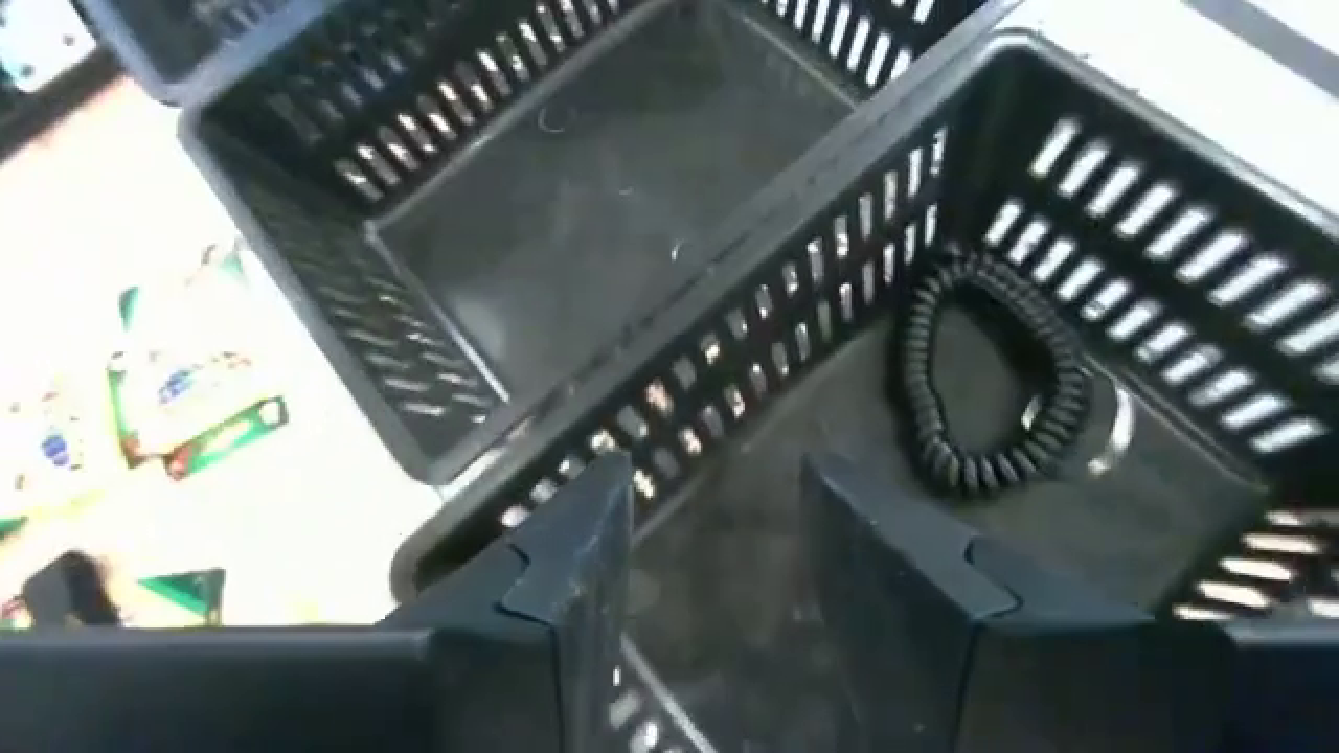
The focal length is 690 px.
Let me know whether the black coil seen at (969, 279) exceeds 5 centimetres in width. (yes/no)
yes

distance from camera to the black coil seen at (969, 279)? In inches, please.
11.2 inches

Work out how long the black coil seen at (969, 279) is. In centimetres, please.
9.6 centimetres

